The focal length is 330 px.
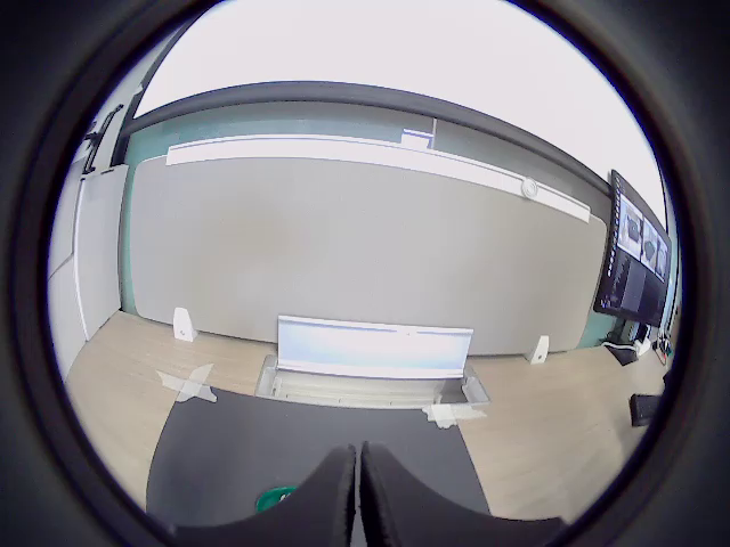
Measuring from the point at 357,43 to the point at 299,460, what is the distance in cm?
58.6

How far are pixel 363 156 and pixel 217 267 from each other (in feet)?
0.913

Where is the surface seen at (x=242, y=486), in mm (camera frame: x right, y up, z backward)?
(-133, -216, -233)

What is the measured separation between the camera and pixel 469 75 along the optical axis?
37.6cm

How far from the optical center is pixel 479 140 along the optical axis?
44.3 cm

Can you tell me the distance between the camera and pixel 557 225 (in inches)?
18.46

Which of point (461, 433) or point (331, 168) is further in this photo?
point (331, 168)

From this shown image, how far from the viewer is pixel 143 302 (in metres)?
0.473

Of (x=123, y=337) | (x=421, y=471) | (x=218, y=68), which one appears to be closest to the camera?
(x=421, y=471)

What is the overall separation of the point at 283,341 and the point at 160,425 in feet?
0.917

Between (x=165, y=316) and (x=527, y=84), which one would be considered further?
(x=165, y=316)

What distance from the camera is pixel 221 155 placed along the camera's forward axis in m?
0.394

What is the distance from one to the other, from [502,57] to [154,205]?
2.222 ft

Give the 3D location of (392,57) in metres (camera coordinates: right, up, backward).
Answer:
(0.038, 0.352, -0.365)

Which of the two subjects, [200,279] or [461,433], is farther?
[200,279]

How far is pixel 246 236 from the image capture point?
44.6 centimetres

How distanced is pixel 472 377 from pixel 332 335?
0.248 meters

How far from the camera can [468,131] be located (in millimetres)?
437

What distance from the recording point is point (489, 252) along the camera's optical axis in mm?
479

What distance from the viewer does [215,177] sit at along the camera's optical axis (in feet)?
1.331

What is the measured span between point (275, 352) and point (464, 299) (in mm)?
325

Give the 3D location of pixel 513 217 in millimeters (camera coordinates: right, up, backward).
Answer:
(233, 105, -460)

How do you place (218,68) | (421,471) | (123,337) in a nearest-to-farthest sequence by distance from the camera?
(421,471) → (218,68) → (123,337)
